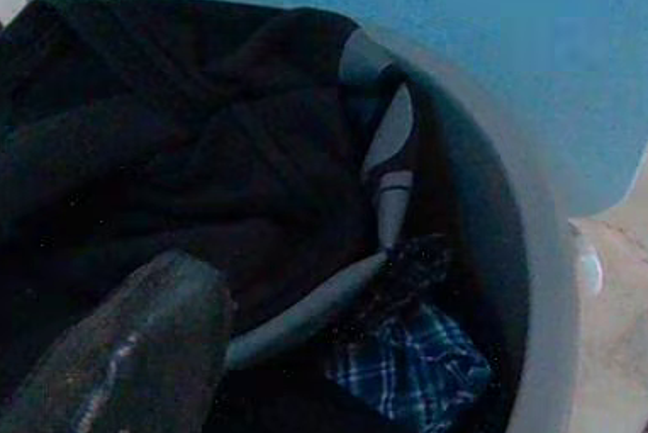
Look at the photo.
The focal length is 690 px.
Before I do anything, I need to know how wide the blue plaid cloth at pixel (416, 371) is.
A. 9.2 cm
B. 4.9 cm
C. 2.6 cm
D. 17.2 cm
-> B
